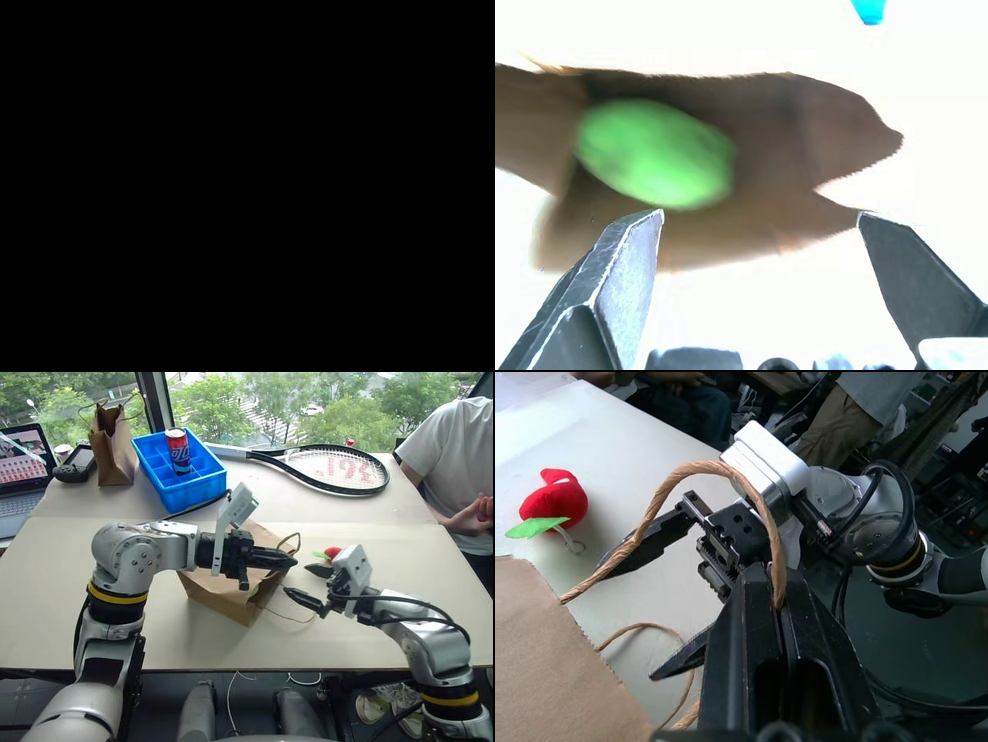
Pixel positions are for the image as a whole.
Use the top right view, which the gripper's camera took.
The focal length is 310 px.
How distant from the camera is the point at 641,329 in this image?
0.265 ft

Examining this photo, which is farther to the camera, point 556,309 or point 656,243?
point 656,243

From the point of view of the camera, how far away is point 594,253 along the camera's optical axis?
68mm

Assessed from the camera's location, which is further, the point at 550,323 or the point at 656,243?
the point at 656,243

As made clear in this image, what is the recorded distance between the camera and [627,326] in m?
0.071

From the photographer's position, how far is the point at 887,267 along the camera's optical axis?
0.088m

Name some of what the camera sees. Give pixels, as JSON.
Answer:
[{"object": "lime-green plush toy", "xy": [653, 153]}]

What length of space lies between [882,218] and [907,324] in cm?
2.9

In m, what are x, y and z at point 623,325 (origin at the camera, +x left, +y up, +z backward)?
(0.026, -0.032, -0.068)

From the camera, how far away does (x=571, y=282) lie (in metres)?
0.061

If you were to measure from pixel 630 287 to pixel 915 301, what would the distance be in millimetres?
71

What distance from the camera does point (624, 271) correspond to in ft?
0.227

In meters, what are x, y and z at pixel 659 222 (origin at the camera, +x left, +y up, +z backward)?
(0.026, -0.012, -0.100)

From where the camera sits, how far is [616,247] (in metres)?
0.070

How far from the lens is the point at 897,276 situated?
3.27 inches
